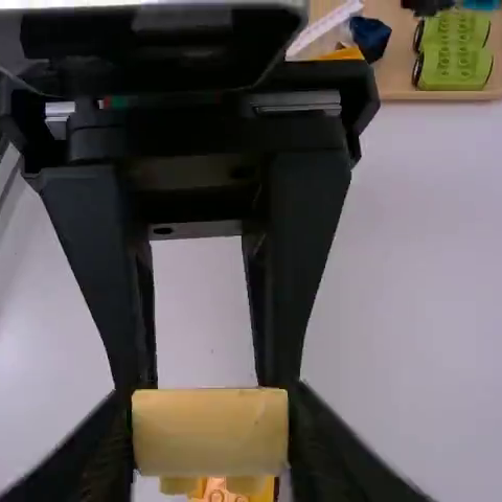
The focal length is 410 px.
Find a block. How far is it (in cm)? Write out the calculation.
Position in the image: (210, 432)
Endpoints: (133, 444), (288, 444)
Size in the image = 288 − 133 = 155 px
Actual size ≈ 3.1 cm
Depth = focal length × actual size ÷ size in the image = 410 × 3.1 ÷ 155 = 8.2 cm
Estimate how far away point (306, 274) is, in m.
0.105
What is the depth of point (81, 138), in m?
0.100
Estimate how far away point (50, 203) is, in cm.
9.8
